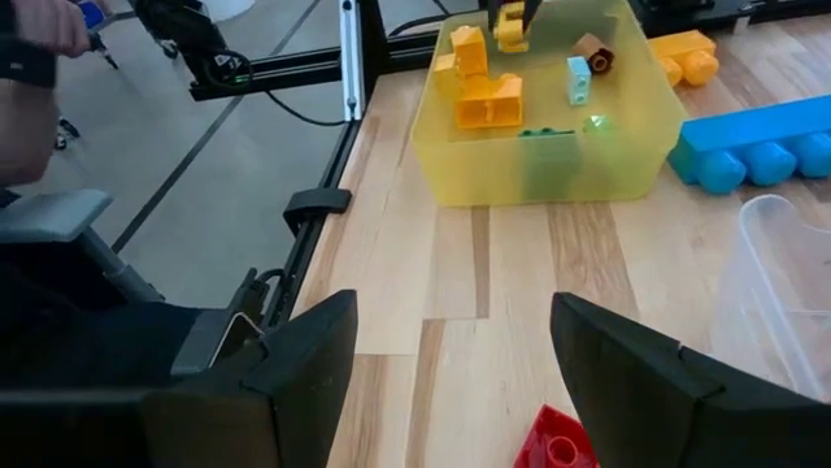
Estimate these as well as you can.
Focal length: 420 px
How would you describe where the blue brick located at (762, 143) is, relative to the fingers, on all three gripper axes? Answer in a sentence. The three-part move needed to put the fingertips on the blue brick located at (762, 143) is 23.2 cm right, 1.3 cm up and 20.2 cm forward.
How far apart sideways are the gripper tips and the yellow bin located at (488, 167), and in what direction? Answer in a sentence. The lateral move that lines the hand up with the yellow bin is 4.3 cm right.
how much further forward from the gripper tips to the yellow bin
Answer in a sentence. Moving straight along its axis, the tool tip reaches the level of the yellow bin after 21.2 cm.
